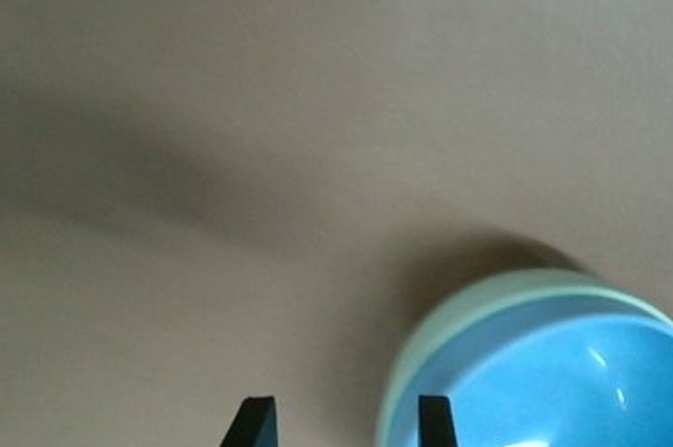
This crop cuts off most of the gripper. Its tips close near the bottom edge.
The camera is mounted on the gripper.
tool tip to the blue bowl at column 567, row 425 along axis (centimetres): 14.3
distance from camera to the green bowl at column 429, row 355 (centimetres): 25.2
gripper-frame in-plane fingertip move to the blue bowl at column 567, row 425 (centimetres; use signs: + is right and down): (9.2, 6.5)
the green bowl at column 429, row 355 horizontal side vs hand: right
